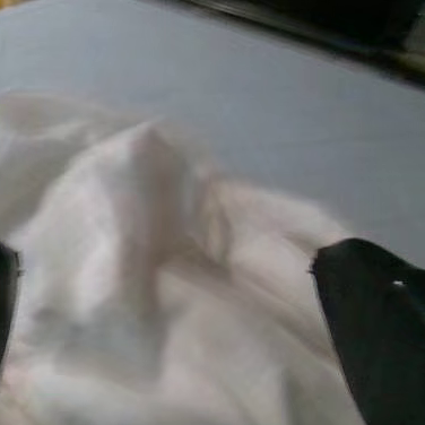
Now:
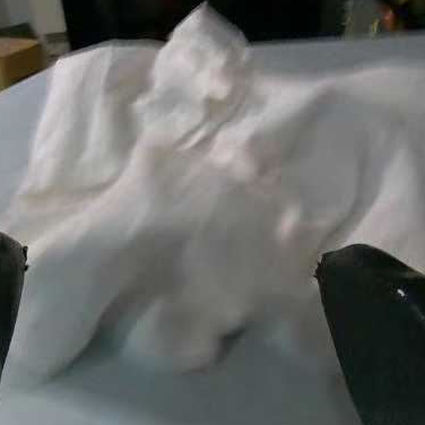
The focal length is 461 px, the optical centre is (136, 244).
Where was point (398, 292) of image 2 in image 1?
on the gripper
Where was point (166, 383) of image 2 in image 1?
out of view
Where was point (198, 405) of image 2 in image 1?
out of view
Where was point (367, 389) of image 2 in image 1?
on the gripper
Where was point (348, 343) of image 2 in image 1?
on the gripper
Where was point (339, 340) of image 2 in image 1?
on the gripper
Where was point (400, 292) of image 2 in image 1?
on the gripper
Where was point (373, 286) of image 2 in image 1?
on the gripper
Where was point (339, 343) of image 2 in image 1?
on the gripper
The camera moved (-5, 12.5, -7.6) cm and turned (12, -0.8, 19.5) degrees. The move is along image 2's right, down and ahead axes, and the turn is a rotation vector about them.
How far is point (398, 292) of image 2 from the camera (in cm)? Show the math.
Same point in image 1: it moves with the camera, so can't triangulate
Depth by eye ≈ 7.5 cm
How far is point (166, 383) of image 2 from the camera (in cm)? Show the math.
Same point in image 1: out of view, so can't triangulate
Depth by eye ≈ 19.9 cm
